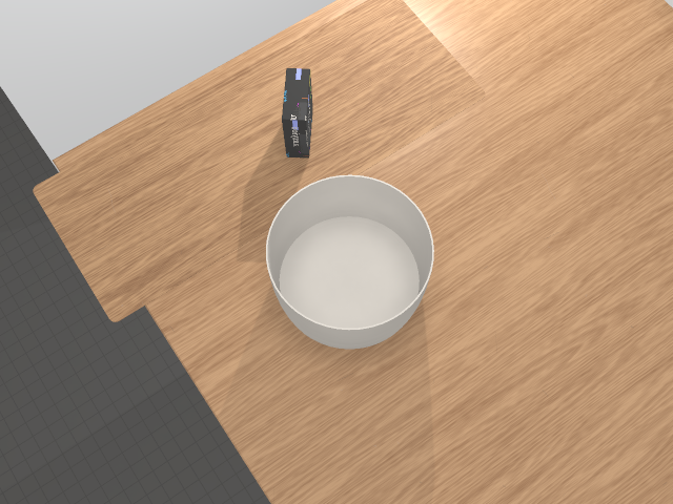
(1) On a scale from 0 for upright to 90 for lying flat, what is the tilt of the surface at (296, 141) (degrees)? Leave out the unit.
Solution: 0
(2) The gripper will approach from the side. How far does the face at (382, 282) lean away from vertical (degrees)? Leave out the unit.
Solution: 90
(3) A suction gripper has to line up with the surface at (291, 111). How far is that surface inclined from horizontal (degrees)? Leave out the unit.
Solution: 0
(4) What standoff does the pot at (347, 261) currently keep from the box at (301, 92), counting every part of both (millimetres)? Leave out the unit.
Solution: 95
